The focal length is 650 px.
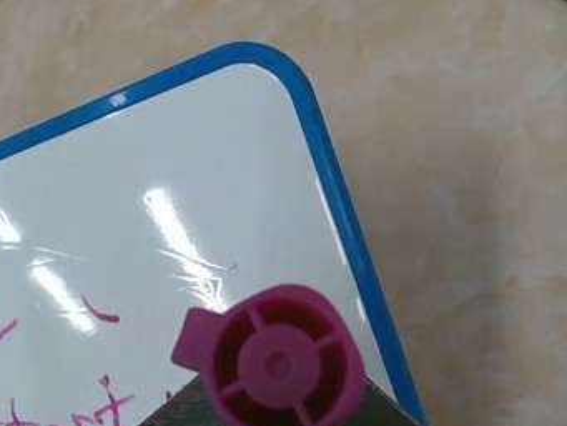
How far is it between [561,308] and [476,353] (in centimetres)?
4.0

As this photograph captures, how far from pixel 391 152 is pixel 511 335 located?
0.107 metres

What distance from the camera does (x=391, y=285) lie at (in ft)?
0.983

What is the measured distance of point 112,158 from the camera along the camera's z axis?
0.209m

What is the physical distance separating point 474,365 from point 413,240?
0.064 metres

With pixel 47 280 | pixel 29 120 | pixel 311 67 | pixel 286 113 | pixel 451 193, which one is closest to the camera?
pixel 286 113

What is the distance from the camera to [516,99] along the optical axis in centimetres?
30.5

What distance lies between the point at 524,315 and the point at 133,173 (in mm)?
170

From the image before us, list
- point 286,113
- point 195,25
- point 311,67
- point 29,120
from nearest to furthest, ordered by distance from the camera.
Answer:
point 286,113 < point 311,67 < point 195,25 < point 29,120

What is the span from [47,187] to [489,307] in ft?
0.603

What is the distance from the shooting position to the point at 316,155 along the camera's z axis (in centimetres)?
18.5

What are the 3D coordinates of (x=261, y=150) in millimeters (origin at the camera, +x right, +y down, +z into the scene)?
(-6, -18, 191)

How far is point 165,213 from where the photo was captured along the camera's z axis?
8.17 inches

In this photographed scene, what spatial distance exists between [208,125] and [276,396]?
134mm

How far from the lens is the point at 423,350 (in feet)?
0.928

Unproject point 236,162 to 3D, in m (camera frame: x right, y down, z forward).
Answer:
(-0.014, -0.015, 0.195)

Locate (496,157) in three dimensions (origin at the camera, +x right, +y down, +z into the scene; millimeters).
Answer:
(99, -26, 300)

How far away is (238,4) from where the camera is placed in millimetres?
405

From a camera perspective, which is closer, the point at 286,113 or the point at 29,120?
the point at 286,113

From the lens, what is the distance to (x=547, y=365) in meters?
0.259

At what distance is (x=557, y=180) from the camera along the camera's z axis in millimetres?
283

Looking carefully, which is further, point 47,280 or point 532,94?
point 532,94

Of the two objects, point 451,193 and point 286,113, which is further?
point 451,193
